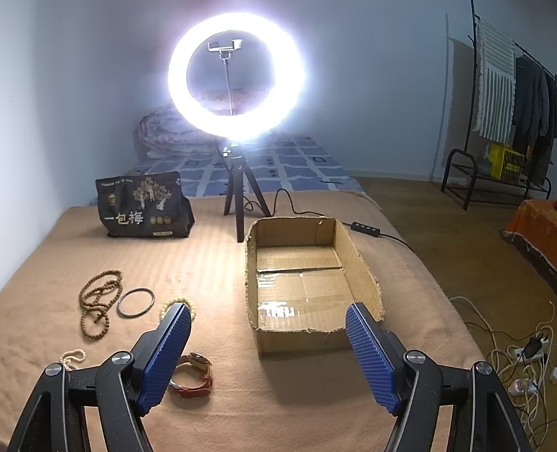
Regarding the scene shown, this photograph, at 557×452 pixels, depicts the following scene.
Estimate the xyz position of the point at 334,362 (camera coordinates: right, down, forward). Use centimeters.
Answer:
(7.3, 17.5, 29.1)

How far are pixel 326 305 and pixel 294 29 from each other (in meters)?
1.74

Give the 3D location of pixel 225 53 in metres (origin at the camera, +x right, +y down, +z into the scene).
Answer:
(-0.097, -0.331, 0.401)

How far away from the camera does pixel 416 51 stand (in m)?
1.40

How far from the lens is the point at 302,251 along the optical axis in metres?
0.49

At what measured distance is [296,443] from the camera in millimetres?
199

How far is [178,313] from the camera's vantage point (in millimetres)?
97

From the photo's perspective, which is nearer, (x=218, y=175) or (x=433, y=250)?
(x=218, y=175)

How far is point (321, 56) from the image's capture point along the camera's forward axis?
4.773 ft

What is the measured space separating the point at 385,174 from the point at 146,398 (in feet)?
6.98

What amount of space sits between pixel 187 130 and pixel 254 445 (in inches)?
50.37

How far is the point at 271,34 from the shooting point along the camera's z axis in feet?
1.22

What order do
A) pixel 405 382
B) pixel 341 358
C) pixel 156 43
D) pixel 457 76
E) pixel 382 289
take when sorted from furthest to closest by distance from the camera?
pixel 457 76 > pixel 156 43 > pixel 382 289 > pixel 341 358 > pixel 405 382

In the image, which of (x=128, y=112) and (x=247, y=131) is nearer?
(x=247, y=131)

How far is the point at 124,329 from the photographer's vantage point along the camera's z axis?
316mm

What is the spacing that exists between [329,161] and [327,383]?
40.05 inches

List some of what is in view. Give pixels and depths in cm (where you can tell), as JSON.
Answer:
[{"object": "power strip", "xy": [543, 349]}, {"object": "open cardboard box", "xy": [307, 278], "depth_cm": 42.8}, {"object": "clothes rack", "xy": [473, 86]}, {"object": "reddish leather watch", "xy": [192, 375], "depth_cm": 26.9}]

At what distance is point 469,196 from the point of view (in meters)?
1.42
